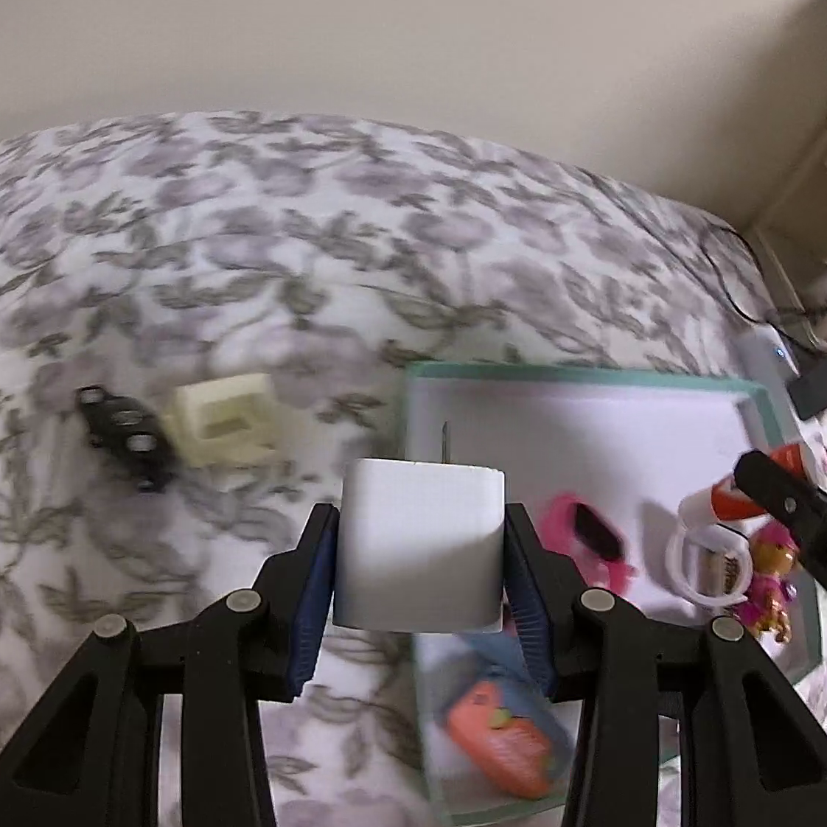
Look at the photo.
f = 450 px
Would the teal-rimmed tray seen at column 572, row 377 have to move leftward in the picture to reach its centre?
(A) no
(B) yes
(B)
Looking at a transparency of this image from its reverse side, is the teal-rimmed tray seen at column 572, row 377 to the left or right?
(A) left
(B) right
(A)
